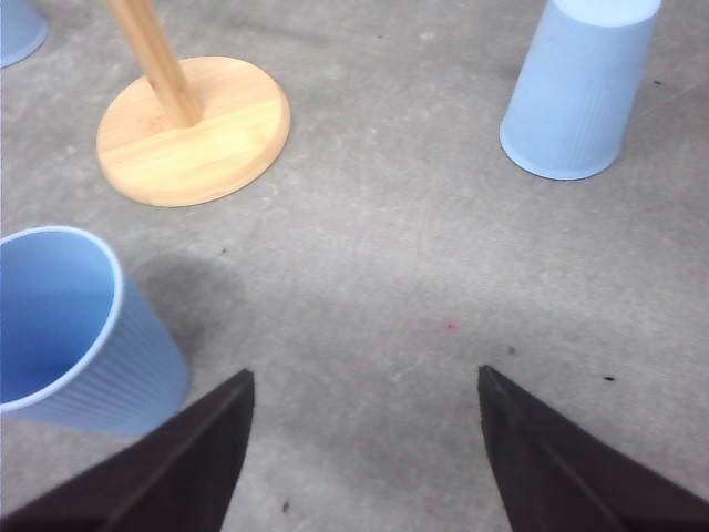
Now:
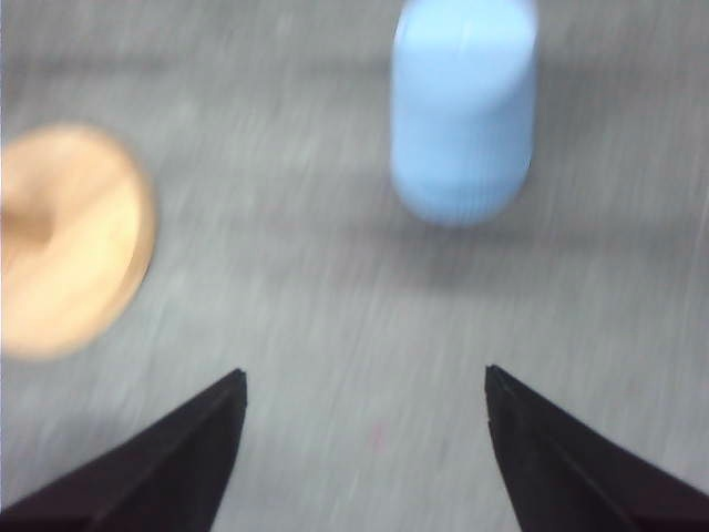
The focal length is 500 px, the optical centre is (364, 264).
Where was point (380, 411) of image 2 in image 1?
[459, 305]
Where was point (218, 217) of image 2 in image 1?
[342, 141]
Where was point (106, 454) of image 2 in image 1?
on the gripper
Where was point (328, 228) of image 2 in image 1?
[436, 165]
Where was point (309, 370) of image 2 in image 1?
[398, 262]
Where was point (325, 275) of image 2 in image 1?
[426, 196]
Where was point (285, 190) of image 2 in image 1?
[404, 133]
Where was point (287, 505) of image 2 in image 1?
[353, 367]
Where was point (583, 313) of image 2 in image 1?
[656, 262]
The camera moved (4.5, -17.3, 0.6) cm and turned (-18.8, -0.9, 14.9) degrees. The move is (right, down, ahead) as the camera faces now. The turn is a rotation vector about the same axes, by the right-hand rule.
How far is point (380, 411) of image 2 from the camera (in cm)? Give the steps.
Same point in image 1: (459, 305)
Lens distortion: small
Without the rotation = (459, 305) rotated by (18.8, 0.9, -14.9) degrees = (456, 112)
Parallax in y = 112 - 411 = -299 px
Pixels from centre = 112 - 264 = -152 px
Depth = (focal length * move down - pixels from centre * move ahead) / parallax = (500 * (-17.3) - (-152) * 0.6) / (-299) = (-8650 - (-91.2)) / (-299) = -8558.8 / (-299) = 28.6 cm
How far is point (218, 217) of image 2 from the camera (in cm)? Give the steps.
Same point in image 1: (342, 141)
Lens distortion: small
Without the rotation = (342, 141) rotated by (18.8, 0.9, -14.9) degrees = (288, -43)
Parallax in y = -43 - 217 = -260 px
Pixels from centre = -43 - 264 = -307 px
Depth = (focal length * move down - pixels from centre * move ahead) / parallax = (500 * (-17.3) - (-307) * 0.6) / (-260) = (-8650 - (-184.2)) / (-260) = -8465.8 / (-260) = 32.6 cm
